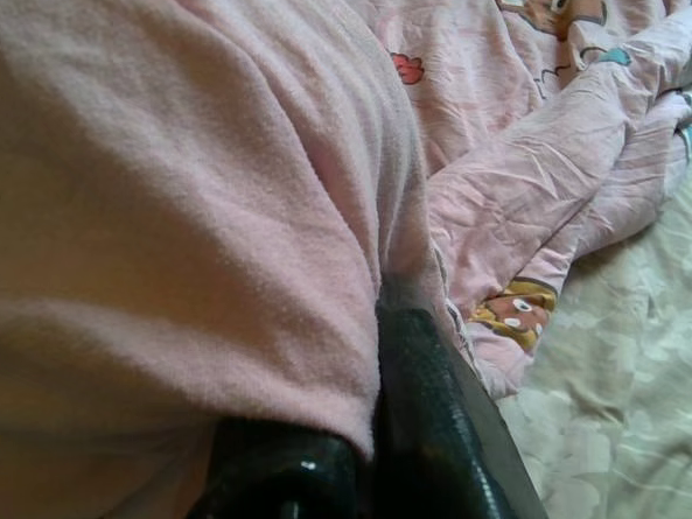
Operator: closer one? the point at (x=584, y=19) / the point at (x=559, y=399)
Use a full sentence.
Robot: Looking at the point at (x=584, y=19) and the point at (x=559, y=399), what sits nearer the lens is the point at (x=559, y=399).
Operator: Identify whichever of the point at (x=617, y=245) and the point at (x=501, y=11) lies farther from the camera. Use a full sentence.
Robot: Comparing the point at (x=617, y=245) with the point at (x=501, y=11), the object at greater depth is the point at (x=501, y=11).
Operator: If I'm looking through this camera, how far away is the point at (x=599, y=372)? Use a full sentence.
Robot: The point at (x=599, y=372) has a depth from the camera of 34.6 cm.
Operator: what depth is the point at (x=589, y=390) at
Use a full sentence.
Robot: Measured from the camera, the point at (x=589, y=390) is 33.6 cm away.
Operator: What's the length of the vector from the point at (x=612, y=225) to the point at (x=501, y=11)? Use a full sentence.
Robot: The Euclidean distance from the point at (x=612, y=225) to the point at (x=501, y=11) measures 37.8 cm.
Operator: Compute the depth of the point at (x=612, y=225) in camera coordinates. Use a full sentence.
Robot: The photo places the point at (x=612, y=225) at a depth of 38.5 cm.
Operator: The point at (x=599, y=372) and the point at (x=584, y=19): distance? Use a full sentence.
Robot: As the crow flies, the point at (x=599, y=372) to the point at (x=584, y=19) is 46.7 cm.
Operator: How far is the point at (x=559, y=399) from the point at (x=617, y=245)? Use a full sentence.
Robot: The vector from the point at (x=559, y=399) to the point at (x=617, y=245) has a length of 16.9 cm.
